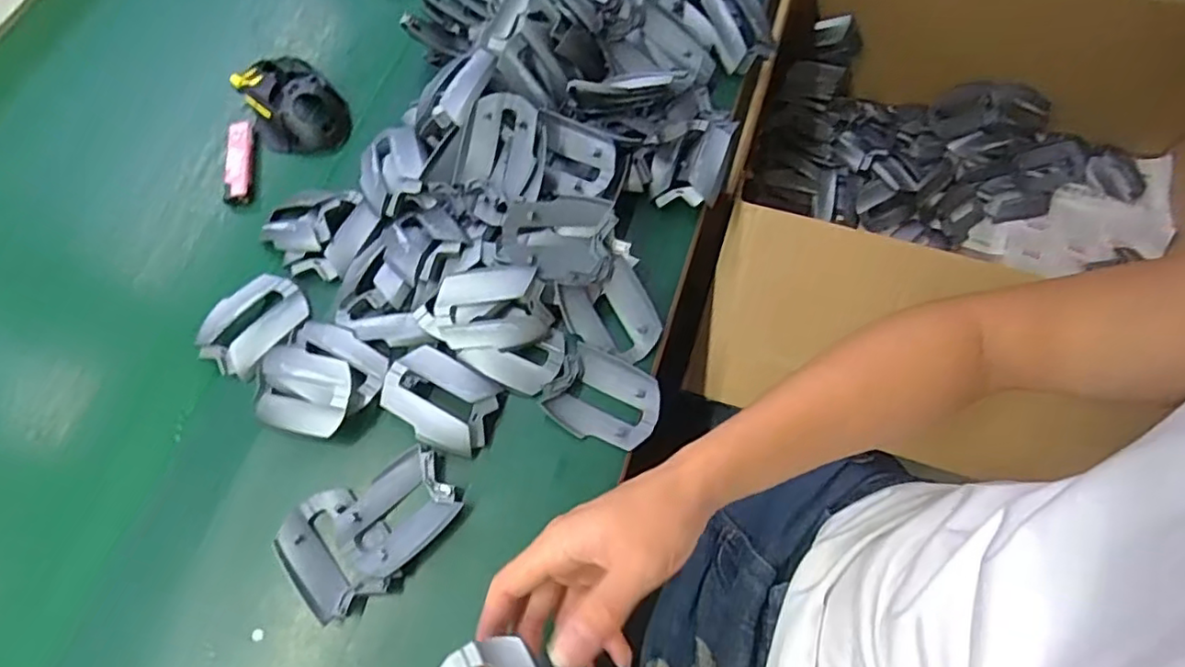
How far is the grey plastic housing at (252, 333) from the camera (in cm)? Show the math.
Endpoints: (291, 279), (211, 360)
Real span ≈ 8.4 cm
Apparent span = √((291 − 211)² + (360 − 279)²) = 114 px
Focal length ≈ 610 px
Distance = focal length × real span ÷ apparent span = 610 × 8.4 ÷ 114 = 44.9 cm
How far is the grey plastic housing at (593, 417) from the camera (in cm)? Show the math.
Endpoints: (557, 378), (654, 428)
Real span ≈ 7.8 cm
Apparent span = √((654 − 557)² + (428 − 378)²) = 109 px
Distance = focal length × real span ÷ apparent span = 610 × 7.8 ÷ 109 = 43.7 cm
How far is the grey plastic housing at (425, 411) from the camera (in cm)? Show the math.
Endpoints: (385, 376), (486, 437)
Real span ≈ 8.4 cm
Apparent span = √((486 − 385)² + (437 − 376)²) = 118 px
Distance = focal length × real span ÷ apparent span = 610 × 8.4 ÷ 118 = 43.4 cm
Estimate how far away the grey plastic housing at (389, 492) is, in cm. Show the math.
Endpoints: (344, 557), (440, 470)
Real span ≈ 8.6 cm
Apparent span = √((440 − 344)² + (557 − 470)²) = 130 px
Distance = focal length × real span ÷ apparent span = 610 × 8.6 ÷ 130 = 40.4 cm
